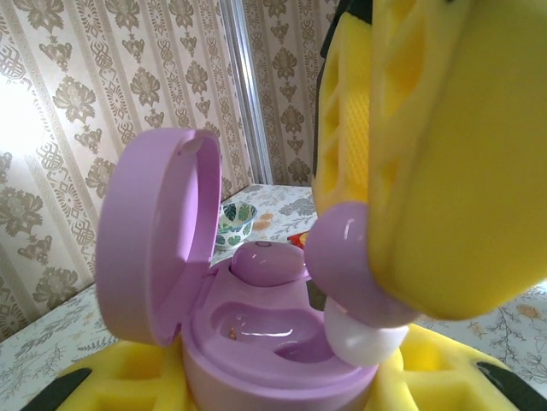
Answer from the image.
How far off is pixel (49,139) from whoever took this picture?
511 mm

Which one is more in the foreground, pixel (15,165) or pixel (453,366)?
Pixel (453,366)

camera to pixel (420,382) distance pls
55 mm

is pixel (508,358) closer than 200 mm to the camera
No

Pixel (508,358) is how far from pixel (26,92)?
689 mm

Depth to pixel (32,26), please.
482 mm

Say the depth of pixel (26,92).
482 mm

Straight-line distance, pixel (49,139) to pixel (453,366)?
608 mm

